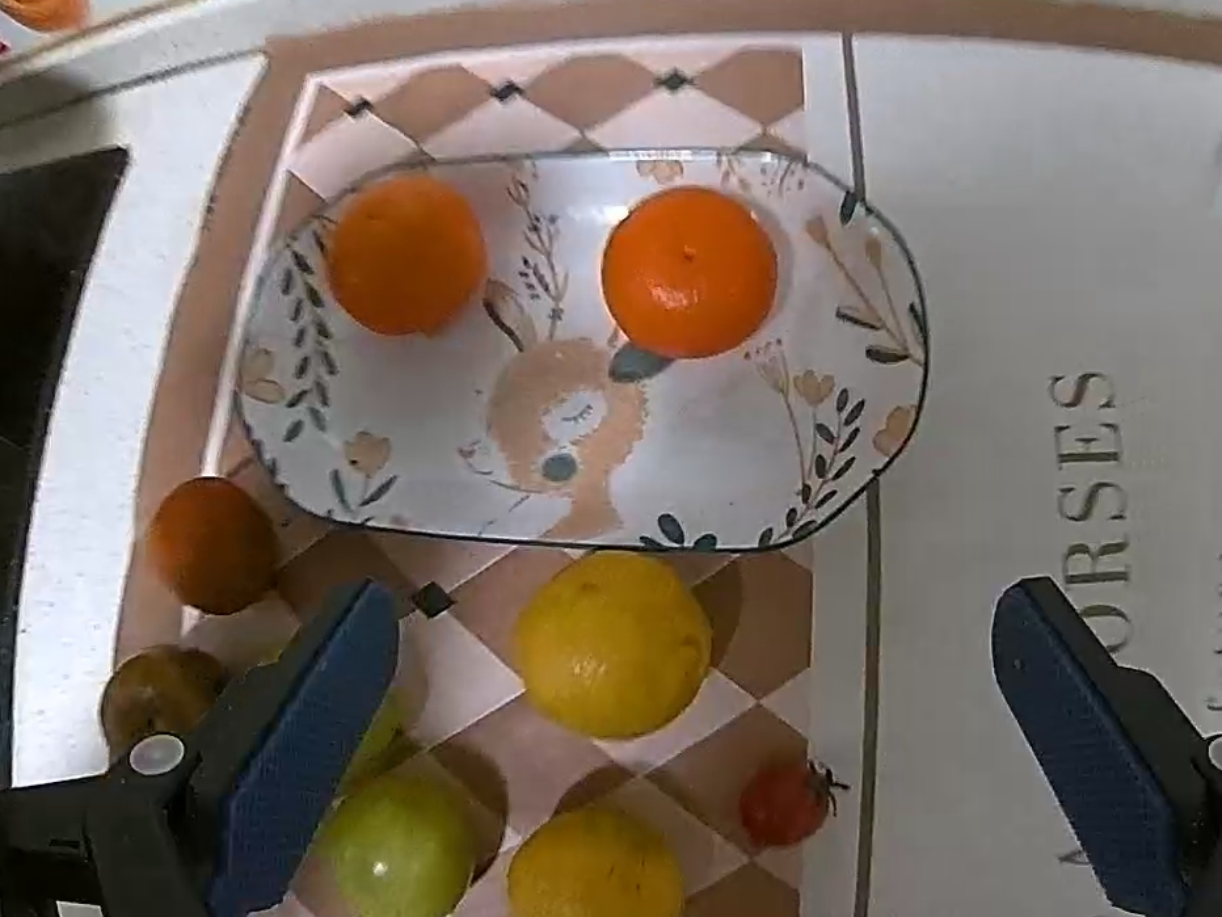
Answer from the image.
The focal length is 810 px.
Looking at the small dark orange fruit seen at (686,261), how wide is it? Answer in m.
Somewhere near 0.062 m.
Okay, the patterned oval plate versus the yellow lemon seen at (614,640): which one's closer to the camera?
Should be the yellow lemon.
